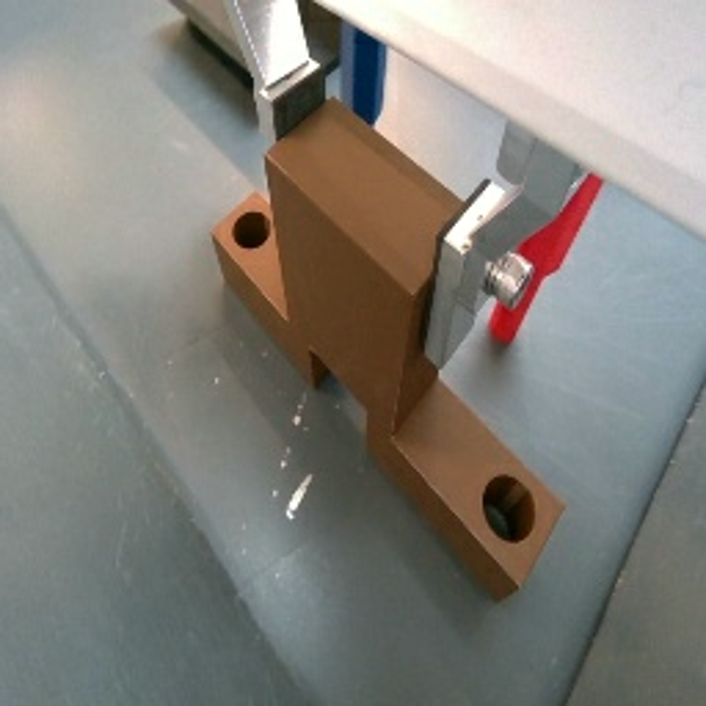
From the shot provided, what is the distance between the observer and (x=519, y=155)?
93 mm

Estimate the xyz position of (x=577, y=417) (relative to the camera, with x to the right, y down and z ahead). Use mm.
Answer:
(115, 24, 211)

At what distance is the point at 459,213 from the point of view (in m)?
0.11

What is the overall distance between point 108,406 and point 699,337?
30.1 cm

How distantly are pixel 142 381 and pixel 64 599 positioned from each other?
0.09m

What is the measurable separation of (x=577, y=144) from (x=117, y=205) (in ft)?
0.86

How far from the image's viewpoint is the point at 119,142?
11.05 inches

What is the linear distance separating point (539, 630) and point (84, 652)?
0.17 meters

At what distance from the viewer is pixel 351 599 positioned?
17.7 centimetres

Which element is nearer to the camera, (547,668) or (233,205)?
(547,668)

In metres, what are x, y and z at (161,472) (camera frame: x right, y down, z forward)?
(-0.081, 0.040, 0.189)

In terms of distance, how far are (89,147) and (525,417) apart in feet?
0.96

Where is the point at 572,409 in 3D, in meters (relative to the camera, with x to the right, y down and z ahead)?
(0.113, 0.021, 0.213)

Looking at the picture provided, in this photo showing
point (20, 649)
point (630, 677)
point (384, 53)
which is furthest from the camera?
point (384, 53)

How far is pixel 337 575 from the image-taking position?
0.18 meters

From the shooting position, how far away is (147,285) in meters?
0.24

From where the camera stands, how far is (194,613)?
0.495 ft

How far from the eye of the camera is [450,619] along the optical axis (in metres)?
0.17

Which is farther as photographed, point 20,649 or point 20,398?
point 20,398

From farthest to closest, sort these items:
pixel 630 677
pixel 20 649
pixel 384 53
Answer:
pixel 384 53, pixel 630 677, pixel 20 649

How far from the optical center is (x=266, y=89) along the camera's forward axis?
0.13 meters

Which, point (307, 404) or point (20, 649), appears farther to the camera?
point (307, 404)

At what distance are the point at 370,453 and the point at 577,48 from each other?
0.16 m
